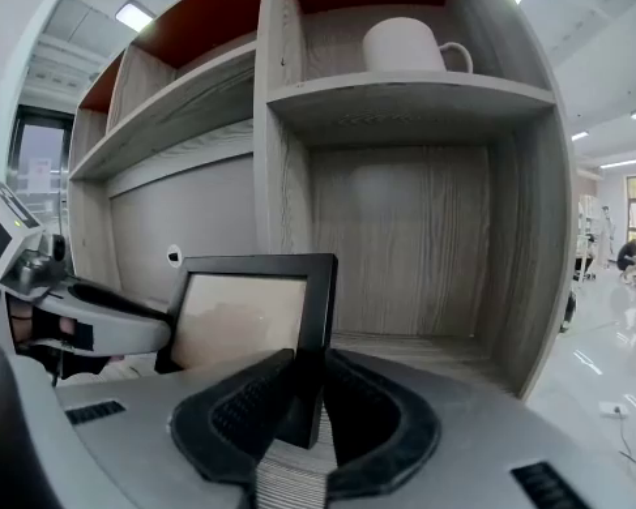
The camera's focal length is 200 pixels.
Is the surface at (413, 144) nearer the camera than the surface at (410, 325) is? Reply YES or NO.
YES.

How far does the surface at (165, 296) lie from the point of view of this shot? In meters, please.
0.38m.

For this image, determine the depth of the surface at (487, 316). In meters, please.
0.21m.

Is the surface at (351, 135) nearer to the camera than the surface at (405, 277), or the other way round?
The surface at (351, 135).

Give me the range from the camera to the surface at (272, 243). In meters, please.
0.15m.

How far is the surface at (410, 325) to the surface at (405, 277)? In meters, please.
0.07m.

